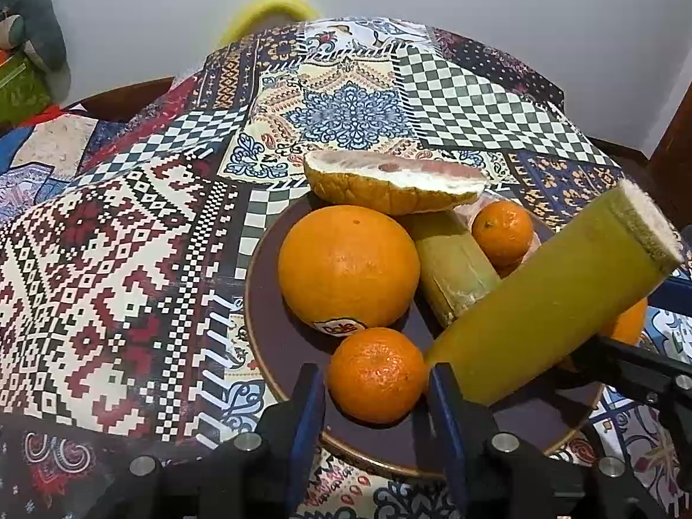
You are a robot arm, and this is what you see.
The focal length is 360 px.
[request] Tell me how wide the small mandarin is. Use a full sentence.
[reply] For the small mandarin, the width is 3.8 centimeters.
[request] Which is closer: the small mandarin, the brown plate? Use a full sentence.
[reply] Looking at the small mandarin and the brown plate, the camera sits closer to the small mandarin.
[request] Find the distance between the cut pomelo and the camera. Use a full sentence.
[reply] The z-distance from the camera to the cut pomelo is 16.1 centimeters.
